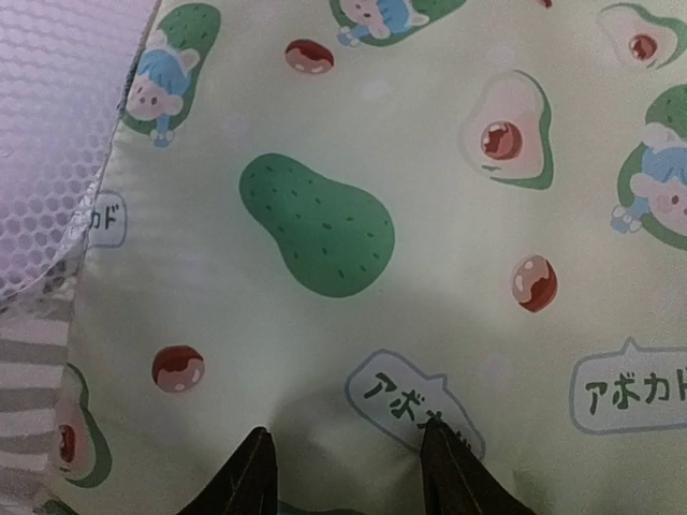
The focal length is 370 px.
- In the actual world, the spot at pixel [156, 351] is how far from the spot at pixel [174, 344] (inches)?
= 0.3
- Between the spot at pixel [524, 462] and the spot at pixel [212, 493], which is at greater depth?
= spot at pixel [524, 462]
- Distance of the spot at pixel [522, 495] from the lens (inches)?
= 3.3
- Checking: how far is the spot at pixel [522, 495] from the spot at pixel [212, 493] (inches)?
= 3.4
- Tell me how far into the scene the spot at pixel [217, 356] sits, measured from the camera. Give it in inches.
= 4.2
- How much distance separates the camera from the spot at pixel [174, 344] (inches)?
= 4.2
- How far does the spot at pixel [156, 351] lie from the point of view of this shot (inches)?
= 4.2
